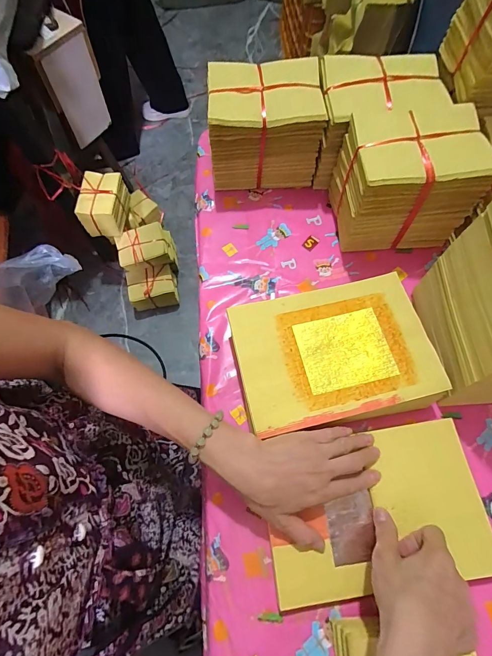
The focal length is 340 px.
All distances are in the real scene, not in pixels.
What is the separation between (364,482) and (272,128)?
1.495ft

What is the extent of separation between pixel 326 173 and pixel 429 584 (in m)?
0.52

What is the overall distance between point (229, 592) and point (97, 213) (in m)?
1.02

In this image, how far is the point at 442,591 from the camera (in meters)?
0.29

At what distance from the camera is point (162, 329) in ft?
4.25

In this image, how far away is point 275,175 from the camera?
1.760 ft

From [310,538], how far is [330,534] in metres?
0.03

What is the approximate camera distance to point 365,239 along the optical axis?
484 millimetres

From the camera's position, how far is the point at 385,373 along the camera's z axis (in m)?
0.40

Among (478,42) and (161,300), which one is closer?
(478,42)

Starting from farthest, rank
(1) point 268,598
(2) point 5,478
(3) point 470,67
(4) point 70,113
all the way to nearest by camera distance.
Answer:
(4) point 70,113, (3) point 470,67, (1) point 268,598, (2) point 5,478

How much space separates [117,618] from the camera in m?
0.39

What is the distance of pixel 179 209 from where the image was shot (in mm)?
1451

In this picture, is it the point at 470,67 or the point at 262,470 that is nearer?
the point at 262,470

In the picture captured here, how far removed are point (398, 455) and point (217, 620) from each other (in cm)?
26.3

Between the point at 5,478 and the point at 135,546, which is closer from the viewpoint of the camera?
the point at 5,478

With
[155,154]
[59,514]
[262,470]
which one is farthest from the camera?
[155,154]

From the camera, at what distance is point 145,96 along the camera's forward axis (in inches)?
59.30

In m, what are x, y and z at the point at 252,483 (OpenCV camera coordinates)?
(0.006, 0.147, 0.325)

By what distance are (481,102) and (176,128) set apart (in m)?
1.50

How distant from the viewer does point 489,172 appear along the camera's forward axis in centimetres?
38.4

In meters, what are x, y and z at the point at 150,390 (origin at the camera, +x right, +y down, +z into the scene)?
(-0.095, 0.061, 0.337)

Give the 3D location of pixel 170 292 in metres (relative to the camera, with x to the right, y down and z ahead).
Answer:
(-0.272, -0.129, 1.210)
